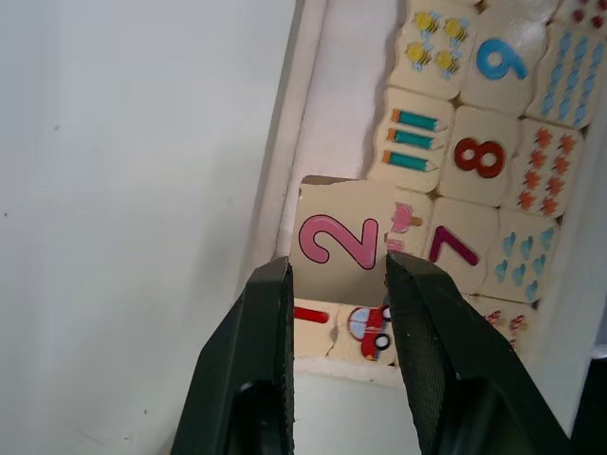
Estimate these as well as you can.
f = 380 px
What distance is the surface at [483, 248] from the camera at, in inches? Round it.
6 in
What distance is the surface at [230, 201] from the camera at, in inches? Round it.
5 in
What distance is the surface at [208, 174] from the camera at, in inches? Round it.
5 in
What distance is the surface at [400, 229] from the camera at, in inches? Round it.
6 in
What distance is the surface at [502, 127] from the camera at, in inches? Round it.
6 in
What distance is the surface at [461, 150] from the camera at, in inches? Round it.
6 in
